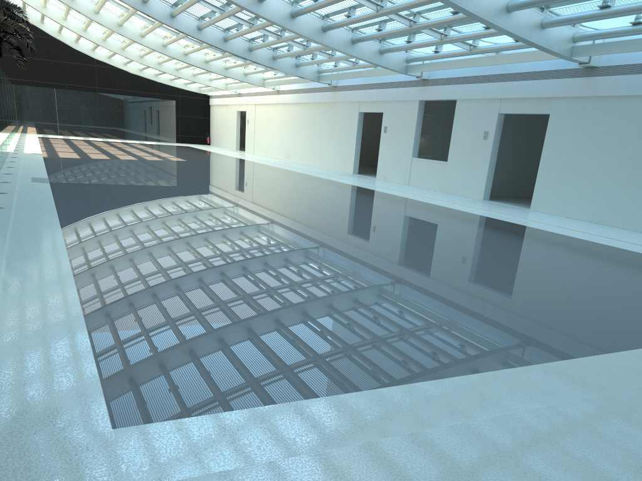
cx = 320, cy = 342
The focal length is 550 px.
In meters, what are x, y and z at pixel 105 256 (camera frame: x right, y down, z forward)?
(-2.38, -0.94, 6.02)

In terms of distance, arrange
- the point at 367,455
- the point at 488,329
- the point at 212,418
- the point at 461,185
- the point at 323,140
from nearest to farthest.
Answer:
1. the point at 367,455
2. the point at 212,418
3. the point at 488,329
4. the point at 461,185
5. the point at 323,140

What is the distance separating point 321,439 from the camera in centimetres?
273

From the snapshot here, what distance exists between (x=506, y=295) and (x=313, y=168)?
1834 centimetres

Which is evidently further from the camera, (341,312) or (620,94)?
(620,94)

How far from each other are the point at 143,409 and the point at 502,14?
10.9m

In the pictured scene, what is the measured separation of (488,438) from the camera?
2830mm

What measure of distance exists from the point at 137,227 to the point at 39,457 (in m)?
5.90

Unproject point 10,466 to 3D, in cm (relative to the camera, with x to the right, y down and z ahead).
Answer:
(-132, 53, 233)

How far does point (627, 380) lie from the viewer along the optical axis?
3774 mm

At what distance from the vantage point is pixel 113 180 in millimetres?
13255

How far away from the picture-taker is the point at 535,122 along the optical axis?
54.0 feet

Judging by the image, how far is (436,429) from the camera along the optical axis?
287 cm

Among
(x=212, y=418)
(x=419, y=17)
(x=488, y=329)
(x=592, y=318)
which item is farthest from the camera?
(x=419, y=17)

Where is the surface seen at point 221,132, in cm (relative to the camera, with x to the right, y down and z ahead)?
(-655, -1383, 3601)

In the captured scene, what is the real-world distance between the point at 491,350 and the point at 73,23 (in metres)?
31.3

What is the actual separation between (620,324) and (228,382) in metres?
3.83

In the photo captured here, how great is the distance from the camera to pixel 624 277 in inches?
280

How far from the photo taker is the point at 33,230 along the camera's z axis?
695 cm

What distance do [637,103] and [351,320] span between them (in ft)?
33.3

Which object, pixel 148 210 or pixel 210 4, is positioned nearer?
pixel 148 210

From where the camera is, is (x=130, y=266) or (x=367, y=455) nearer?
(x=367, y=455)

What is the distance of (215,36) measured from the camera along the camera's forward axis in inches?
762
